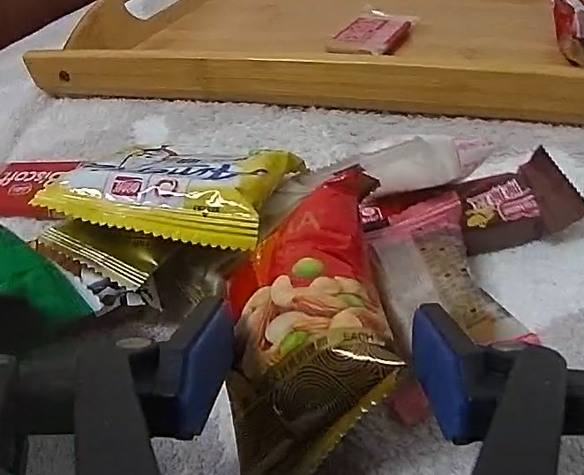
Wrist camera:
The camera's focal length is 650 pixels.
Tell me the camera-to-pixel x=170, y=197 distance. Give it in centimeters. 20.7 cm
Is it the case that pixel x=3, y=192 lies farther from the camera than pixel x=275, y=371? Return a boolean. True
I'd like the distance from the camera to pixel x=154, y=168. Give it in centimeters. 22.0 cm
